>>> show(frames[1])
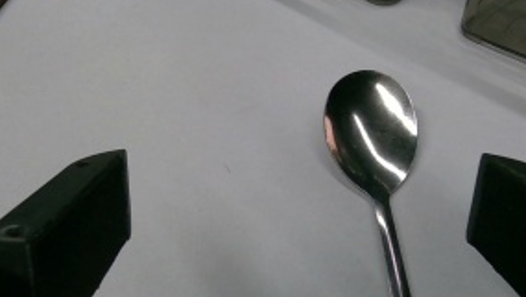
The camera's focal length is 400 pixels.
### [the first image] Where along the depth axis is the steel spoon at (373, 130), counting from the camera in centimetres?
15.3 cm

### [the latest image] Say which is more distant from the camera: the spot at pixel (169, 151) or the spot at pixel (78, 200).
The spot at pixel (169, 151)

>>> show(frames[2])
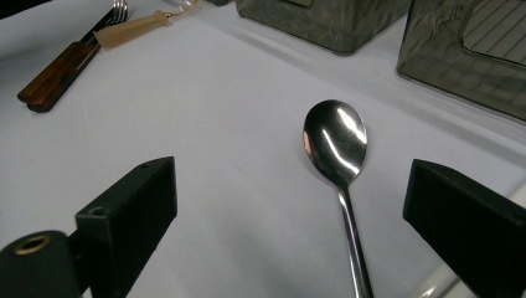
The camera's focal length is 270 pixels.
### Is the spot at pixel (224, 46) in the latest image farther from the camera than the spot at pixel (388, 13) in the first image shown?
Yes

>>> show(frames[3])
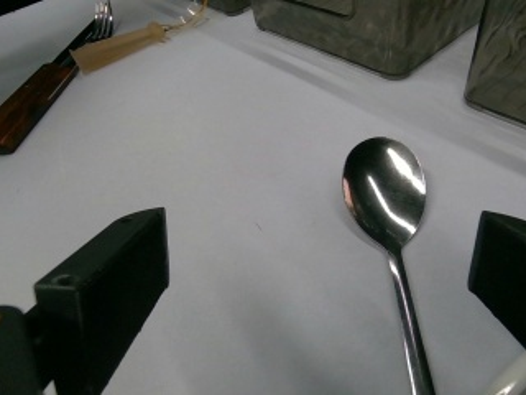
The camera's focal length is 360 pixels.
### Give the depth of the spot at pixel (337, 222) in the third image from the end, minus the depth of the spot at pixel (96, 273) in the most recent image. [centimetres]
8.1 cm

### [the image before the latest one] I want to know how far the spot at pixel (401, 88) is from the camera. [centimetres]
18.4 cm

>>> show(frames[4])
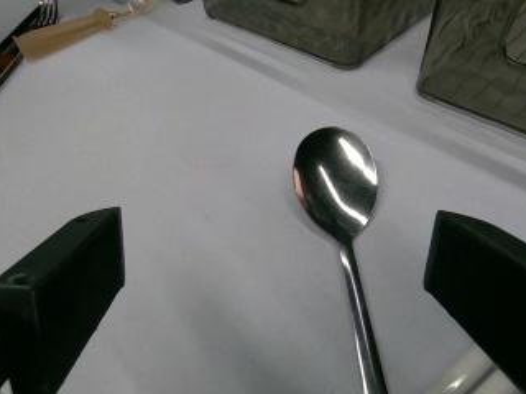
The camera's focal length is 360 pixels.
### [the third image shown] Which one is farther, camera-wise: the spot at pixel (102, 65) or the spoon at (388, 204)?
The spot at pixel (102, 65)

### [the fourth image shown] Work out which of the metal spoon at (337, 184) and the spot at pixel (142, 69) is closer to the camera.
The metal spoon at (337, 184)

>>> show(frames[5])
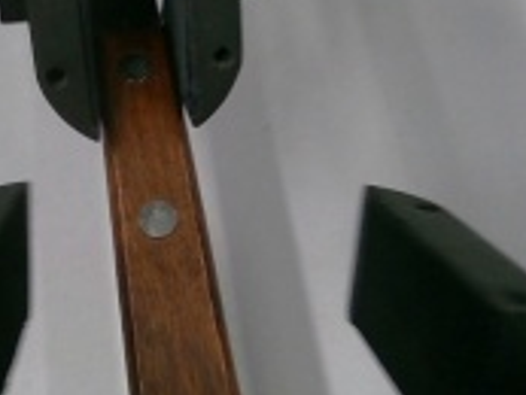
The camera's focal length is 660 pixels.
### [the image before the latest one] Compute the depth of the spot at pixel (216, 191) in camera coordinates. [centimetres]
17.1 cm

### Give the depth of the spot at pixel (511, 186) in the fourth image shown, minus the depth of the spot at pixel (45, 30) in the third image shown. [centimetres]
-25.3 cm

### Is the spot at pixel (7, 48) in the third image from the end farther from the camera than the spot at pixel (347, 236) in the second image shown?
Yes

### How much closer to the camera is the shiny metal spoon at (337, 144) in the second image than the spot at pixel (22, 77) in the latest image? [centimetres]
2.5 cm

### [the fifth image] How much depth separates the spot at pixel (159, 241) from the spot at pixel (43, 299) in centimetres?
5.7 cm

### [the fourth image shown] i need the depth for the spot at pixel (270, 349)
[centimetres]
12.3 cm

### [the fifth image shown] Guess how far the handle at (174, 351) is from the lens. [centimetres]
9.0 cm

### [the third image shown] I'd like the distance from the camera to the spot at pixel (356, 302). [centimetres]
13.3 cm

